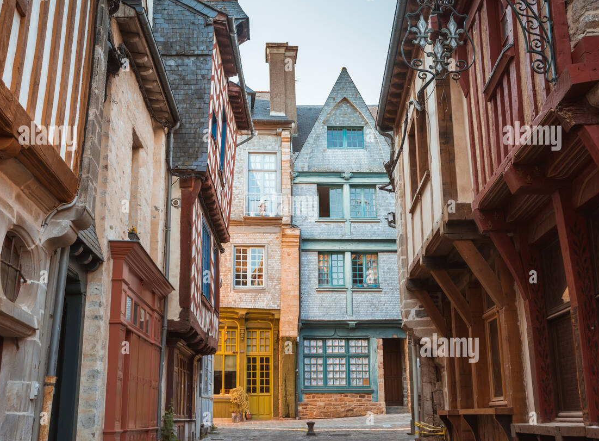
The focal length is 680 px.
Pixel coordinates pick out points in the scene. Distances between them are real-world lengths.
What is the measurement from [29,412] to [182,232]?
5.90m

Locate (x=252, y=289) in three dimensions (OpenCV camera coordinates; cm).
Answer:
(-150, 218, 2160)

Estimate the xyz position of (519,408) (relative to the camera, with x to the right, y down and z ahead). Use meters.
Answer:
(2.09, 1.79, 6.47)

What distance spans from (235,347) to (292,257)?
3.40 m

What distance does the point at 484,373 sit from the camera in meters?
8.31

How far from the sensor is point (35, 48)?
5.08m

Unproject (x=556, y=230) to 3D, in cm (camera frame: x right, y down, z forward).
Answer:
(222, 8, 589)

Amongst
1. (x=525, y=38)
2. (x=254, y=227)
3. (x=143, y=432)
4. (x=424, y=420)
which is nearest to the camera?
(x=525, y=38)

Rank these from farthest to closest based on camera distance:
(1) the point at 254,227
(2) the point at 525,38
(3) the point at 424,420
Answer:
1. (1) the point at 254,227
2. (3) the point at 424,420
3. (2) the point at 525,38

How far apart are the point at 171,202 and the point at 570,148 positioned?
24.7 ft

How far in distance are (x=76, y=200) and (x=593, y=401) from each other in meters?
4.41

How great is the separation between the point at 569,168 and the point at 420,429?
682 centimetres

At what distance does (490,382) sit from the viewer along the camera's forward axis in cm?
811

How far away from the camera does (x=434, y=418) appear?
34.2 feet

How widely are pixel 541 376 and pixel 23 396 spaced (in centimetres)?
437

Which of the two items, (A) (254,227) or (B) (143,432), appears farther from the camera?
(A) (254,227)

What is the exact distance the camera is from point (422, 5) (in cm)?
592

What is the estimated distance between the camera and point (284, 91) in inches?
927

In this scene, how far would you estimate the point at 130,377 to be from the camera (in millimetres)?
8220

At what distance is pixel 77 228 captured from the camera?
19.5ft

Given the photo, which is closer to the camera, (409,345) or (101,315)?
(101,315)

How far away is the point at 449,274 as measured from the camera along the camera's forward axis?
8958 millimetres

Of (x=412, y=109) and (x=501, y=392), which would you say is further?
(x=412, y=109)
